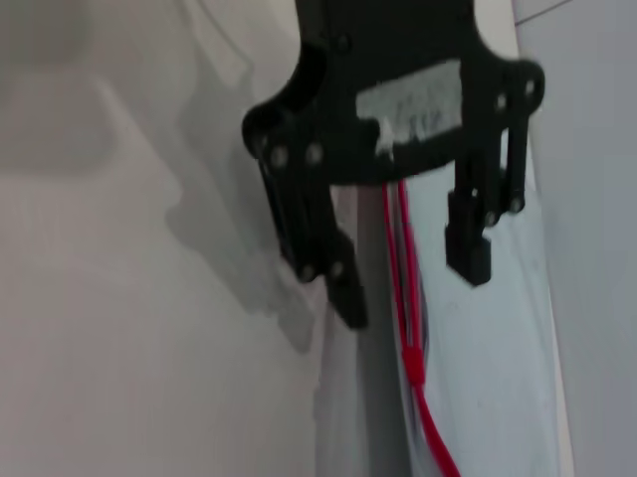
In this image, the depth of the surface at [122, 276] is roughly 16.2 cm.
